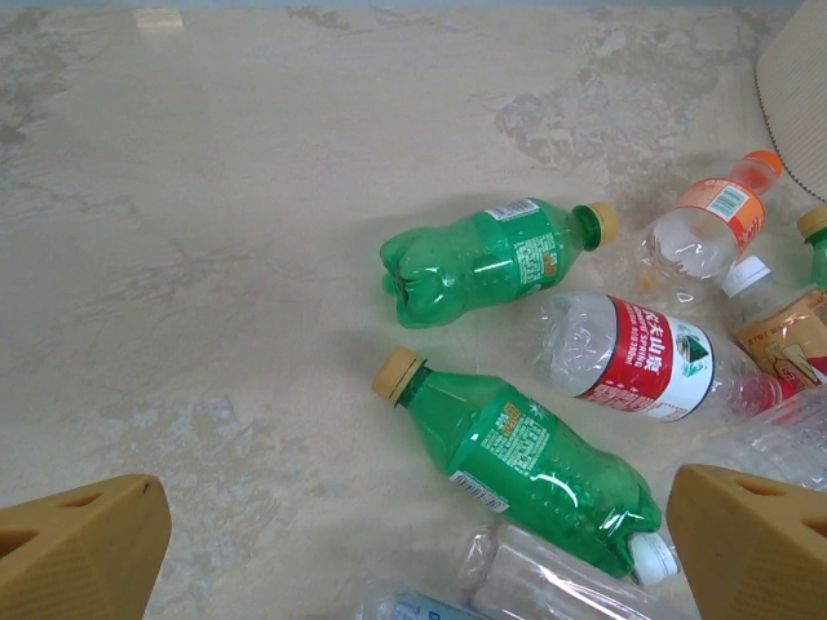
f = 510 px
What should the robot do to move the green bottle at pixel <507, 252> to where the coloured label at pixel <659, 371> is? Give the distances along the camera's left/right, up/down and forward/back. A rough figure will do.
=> Right: 8 centimetres, down: 7 centimetres, back: 3 centimetres.
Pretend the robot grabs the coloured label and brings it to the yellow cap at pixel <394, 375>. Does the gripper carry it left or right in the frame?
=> Left.
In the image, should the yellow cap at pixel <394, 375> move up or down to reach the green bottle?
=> Up.
